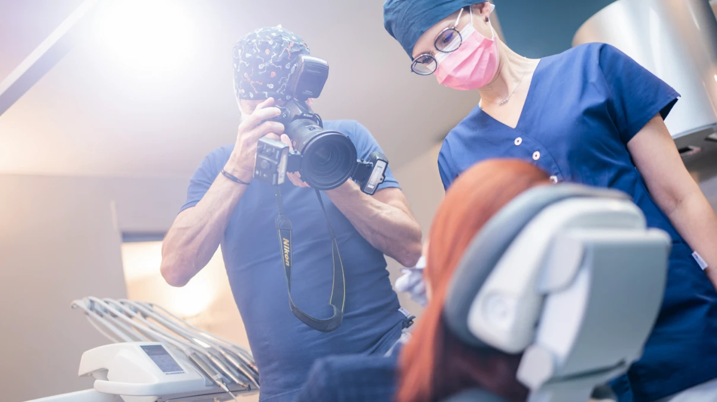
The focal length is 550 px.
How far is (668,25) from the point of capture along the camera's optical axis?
6.82 ft

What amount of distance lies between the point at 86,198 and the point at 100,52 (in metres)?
1.68

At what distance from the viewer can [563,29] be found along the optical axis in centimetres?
235

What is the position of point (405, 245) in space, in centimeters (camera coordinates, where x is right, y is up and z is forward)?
(12, -12, 143)

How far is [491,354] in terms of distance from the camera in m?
0.58

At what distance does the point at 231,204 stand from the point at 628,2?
175 centimetres

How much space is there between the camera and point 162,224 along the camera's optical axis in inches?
186

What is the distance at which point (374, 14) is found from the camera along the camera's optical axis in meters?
3.26

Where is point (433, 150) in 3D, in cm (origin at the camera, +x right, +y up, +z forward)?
(75, 50, 546)

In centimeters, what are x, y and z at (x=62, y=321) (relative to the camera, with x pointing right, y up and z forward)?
(-216, -88, 400)

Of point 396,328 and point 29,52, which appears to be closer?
point 396,328

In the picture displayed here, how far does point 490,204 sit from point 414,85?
3811 mm

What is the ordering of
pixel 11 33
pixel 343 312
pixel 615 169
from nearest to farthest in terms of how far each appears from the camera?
pixel 615 169 → pixel 343 312 → pixel 11 33

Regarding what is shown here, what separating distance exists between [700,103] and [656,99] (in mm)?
1105

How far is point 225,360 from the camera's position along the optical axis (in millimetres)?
1779

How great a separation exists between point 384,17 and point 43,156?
353cm

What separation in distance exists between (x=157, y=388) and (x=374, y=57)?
9.33ft

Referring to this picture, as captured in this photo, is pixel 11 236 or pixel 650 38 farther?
pixel 11 236

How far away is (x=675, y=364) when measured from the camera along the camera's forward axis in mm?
931

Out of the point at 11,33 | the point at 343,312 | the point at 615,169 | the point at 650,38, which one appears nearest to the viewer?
the point at 615,169

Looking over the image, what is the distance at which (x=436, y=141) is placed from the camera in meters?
5.40

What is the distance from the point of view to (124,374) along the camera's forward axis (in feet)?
4.89

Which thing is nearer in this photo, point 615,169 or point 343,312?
point 615,169
